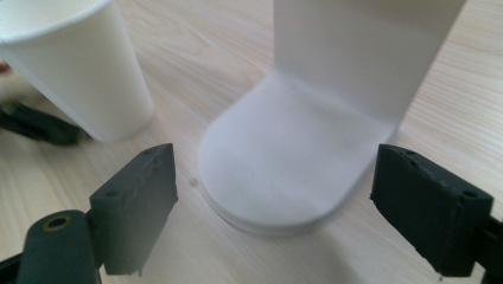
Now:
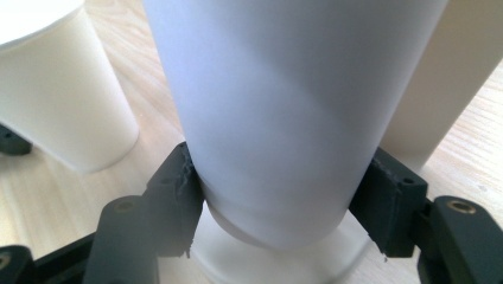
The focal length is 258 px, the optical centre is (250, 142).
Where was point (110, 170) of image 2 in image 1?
[131, 140]
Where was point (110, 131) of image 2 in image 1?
[132, 105]
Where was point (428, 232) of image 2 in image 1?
on the gripper
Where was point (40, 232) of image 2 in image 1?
[77, 190]
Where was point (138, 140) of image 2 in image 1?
[153, 115]
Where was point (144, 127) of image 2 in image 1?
[157, 104]
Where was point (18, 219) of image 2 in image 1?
[55, 181]
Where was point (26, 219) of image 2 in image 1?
[62, 181]
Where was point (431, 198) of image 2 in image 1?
hidden
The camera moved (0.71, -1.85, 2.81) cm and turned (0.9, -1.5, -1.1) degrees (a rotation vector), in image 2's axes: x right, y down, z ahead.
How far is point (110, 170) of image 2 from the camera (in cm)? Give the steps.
Same point in image 1: (131, 140)
Lens distortion: small
Without the rotation = (131, 140) rotated by (-0.9, 1.5, 1.1) degrees = (139, 142)
Shift in x = 139 − 110 = 29 px
Pixels from centre = 139 − 250 = -111 px
Depth = (focal length × move right − pixels from centre × move ahead) / shift = (258 × 0.71 − (-111) × 2.81) / 29 = (183.18 − (-311.91)) / 29 = 495.09 / 29 = 17.1 cm
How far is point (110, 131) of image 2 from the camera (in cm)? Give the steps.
Same point in image 1: (132, 105)
Lens distortion: small
Without the rotation = (132, 105) rotated by (-0.9, 1.5, 1.1) degrees = (141, 107)
Shift in x = 141 − 110 = 31 px
Pixels from centre = 141 − 250 = -109 px
Depth = (focal length × move right − pixels from centre × move ahead) / shift = (258 × 0.71 − (-109) × 2.81) / 31 = (183.18 − (-306.29)) / 31 = 489.47 / 31 = 15.8 cm
